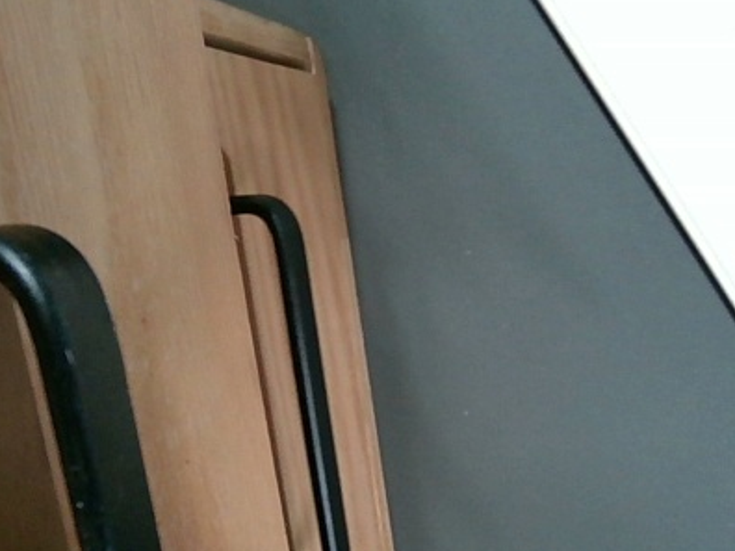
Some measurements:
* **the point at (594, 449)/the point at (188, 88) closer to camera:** The point at (188, 88)
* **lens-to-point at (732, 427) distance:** 0.34m
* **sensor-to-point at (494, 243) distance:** 0.37m
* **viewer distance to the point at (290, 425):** 0.30m
